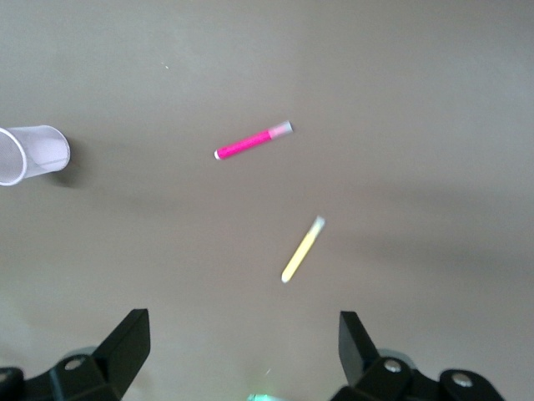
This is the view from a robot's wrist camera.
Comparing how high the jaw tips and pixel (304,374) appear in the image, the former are higher.
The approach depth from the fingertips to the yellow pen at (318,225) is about 38.4 cm.
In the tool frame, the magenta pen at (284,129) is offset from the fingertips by 3.9 cm right, 13.4 cm up and 36.7 cm forward.
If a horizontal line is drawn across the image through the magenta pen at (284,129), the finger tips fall below it.
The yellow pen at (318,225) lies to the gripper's right.
